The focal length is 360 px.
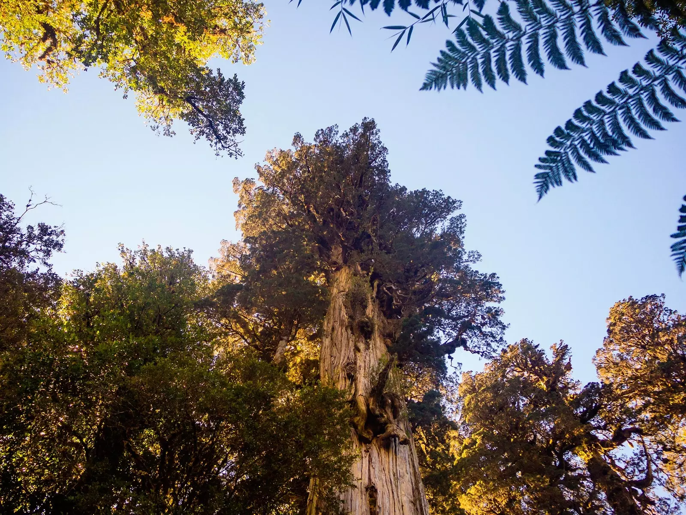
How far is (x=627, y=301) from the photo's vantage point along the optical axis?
46.4 ft

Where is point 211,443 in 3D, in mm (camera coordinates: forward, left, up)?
(4562, 1686, -2385)

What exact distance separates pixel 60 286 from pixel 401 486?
9.68 m

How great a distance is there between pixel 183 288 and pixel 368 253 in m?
6.15

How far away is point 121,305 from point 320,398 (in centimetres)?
546

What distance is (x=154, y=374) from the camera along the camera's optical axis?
15.8ft

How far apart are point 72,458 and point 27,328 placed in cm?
259

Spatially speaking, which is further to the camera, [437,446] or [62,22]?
[437,446]

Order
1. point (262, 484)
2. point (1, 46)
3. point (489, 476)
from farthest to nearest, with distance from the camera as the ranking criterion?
1. point (489, 476)
2. point (1, 46)
3. point (262, 484)

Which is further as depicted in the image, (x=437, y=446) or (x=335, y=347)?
(x=437, y=446)

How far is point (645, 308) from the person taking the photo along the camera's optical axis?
44.5 feet

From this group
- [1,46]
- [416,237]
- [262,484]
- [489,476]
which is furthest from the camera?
[416,237]

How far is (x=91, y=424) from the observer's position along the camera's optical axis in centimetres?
486

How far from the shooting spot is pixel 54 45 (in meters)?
9.27

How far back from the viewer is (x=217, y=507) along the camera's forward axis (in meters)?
3.88

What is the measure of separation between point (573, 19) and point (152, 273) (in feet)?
40.5

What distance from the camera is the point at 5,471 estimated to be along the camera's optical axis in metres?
4.16

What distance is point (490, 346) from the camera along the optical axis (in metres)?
13.0

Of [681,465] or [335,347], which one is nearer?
[335,347]

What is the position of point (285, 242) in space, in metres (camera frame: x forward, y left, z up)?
(12.95, 2.10, 0.55)

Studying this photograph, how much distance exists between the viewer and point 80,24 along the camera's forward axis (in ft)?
28.0

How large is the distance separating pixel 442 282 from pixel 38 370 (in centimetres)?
1153

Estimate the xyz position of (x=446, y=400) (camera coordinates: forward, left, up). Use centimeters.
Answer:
(1570, -455, -629)
